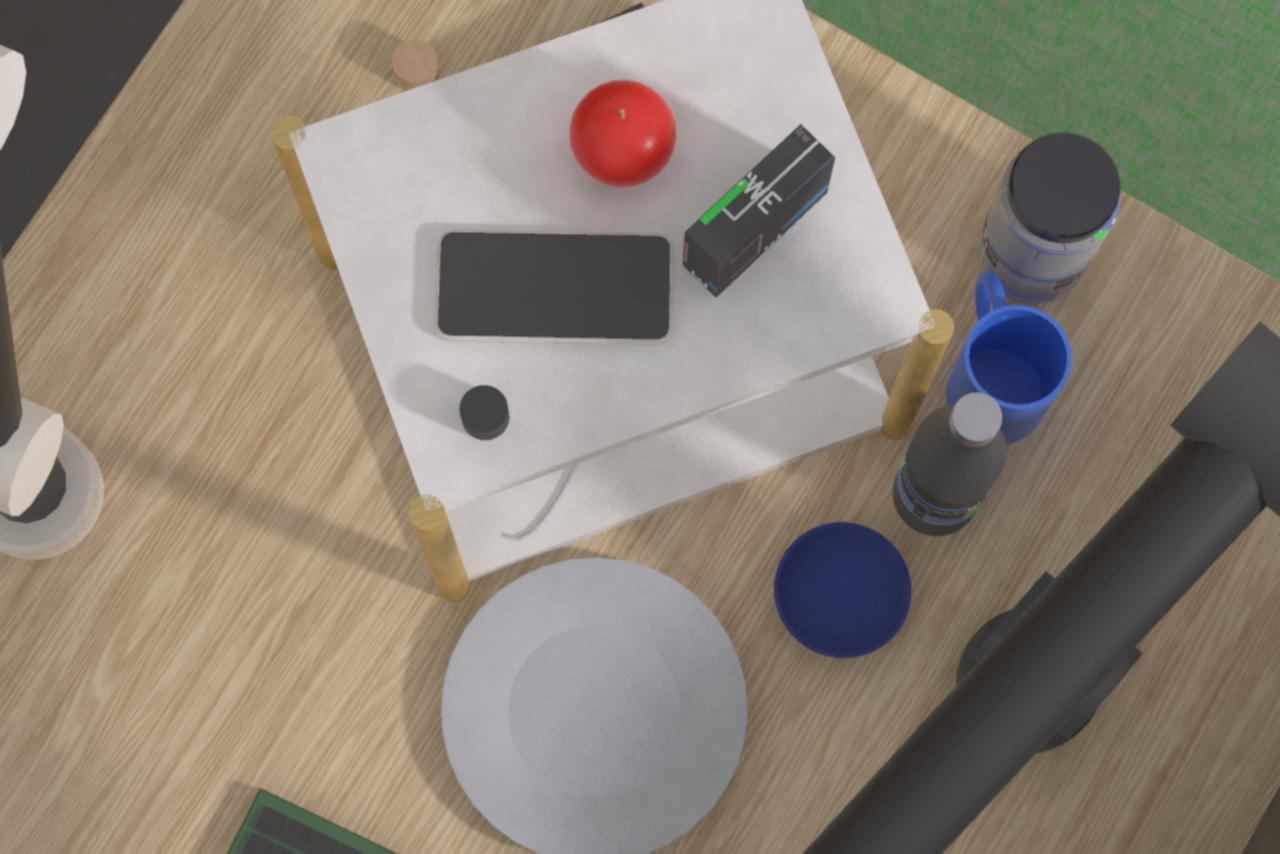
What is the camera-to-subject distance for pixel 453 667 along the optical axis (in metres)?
1.847

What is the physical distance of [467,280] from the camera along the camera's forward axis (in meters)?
1.645

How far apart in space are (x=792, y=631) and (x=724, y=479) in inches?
4.48

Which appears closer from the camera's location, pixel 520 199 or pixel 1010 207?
pixel 520 199

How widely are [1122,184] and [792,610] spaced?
953 mm

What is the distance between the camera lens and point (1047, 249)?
1794mm

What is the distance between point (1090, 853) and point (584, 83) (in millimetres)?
616

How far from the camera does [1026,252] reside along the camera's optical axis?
71.50 inches

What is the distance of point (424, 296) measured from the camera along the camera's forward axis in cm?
165.1

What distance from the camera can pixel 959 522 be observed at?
184.8cm

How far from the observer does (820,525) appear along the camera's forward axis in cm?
186.8

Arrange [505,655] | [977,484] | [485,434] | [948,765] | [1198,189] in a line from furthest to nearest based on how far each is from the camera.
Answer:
1. [1198,189]
2. [505,655]
3. [977,484]
4. [485,434]
5. [948,765]

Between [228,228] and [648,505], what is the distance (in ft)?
1.169

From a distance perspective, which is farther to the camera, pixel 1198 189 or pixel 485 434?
pixel 1198 189

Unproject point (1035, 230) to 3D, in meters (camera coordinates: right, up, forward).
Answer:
(0.255, 0.127, 1.779)

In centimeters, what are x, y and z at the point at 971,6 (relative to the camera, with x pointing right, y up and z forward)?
(29.9, 38.0, 249.5)

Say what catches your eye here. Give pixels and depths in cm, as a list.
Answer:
- plate (594, 709): 185.5 cm

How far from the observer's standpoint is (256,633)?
73.62 inches
